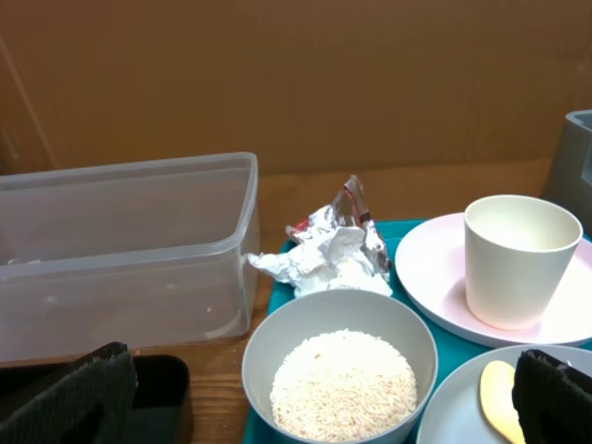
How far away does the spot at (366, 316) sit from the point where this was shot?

Around 11.6 inches.

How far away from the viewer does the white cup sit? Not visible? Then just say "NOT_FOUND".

It's about 9.7 inches away.

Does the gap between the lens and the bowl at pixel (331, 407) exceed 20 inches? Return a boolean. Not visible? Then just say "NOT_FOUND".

false

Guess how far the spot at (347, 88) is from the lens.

Roughly 22.2 inches from the viewpoint.

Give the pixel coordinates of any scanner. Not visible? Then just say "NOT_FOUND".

NOT_FOUND

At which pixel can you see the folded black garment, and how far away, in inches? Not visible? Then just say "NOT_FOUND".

NOT_FOUND

